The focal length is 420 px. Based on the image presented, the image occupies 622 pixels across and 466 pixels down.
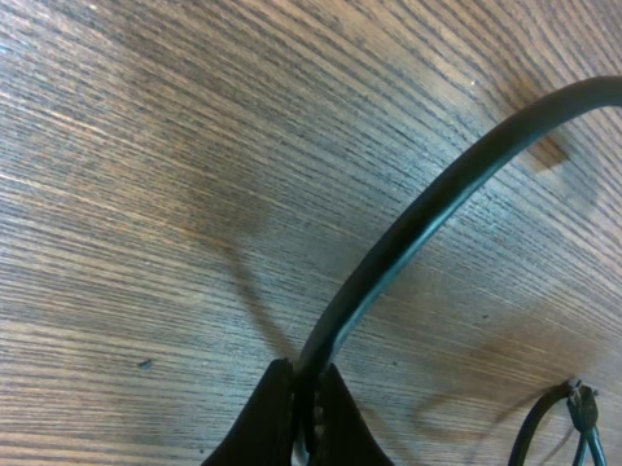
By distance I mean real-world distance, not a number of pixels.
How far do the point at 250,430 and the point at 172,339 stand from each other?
0.058m

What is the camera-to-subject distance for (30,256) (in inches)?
3.50

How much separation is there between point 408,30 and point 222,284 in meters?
0.077

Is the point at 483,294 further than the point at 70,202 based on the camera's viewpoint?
Yes

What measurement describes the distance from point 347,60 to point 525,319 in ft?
0.444

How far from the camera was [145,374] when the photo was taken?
11.5 cm

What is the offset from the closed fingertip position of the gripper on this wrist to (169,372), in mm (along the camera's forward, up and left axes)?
(23, -5, 38)

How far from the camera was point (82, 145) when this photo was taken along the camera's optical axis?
0.271ft

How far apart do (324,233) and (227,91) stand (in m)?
0.045

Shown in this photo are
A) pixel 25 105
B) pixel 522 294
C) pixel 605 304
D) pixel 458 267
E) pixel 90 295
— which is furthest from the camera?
pixel 605 304

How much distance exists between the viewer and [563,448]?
10.47 inches

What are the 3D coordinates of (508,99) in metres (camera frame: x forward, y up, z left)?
(0.116, 0.037, -0.055)

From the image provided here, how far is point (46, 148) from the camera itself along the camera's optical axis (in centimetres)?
8.0

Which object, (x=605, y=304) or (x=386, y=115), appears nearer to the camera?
(x=386, y=115)

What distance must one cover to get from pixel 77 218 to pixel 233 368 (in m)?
0.064

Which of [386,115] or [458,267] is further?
[458,267]

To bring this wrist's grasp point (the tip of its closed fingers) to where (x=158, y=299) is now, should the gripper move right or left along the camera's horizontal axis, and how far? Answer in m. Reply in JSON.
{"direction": "left", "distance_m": 0.036}

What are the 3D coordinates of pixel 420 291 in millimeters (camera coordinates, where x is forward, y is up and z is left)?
(141, -20, -37)

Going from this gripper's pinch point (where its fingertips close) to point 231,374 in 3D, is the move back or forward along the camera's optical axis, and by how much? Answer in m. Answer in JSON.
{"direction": "forward", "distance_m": 0.032}

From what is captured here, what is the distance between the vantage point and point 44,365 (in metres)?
0.102

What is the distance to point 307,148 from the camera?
0.331ft

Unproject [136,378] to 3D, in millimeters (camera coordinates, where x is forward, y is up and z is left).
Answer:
(115, -40, 48)

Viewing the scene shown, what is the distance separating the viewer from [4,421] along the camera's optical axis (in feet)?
0.348

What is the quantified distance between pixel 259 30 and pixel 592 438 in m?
0.269

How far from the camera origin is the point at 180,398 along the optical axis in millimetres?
124

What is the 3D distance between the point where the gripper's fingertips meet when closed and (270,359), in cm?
3.7

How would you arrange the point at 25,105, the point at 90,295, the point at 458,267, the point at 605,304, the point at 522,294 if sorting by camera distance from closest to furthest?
the point at 25,105
the point at 90,295
the point at 458,267
the point at 522,294
the point at 605,304
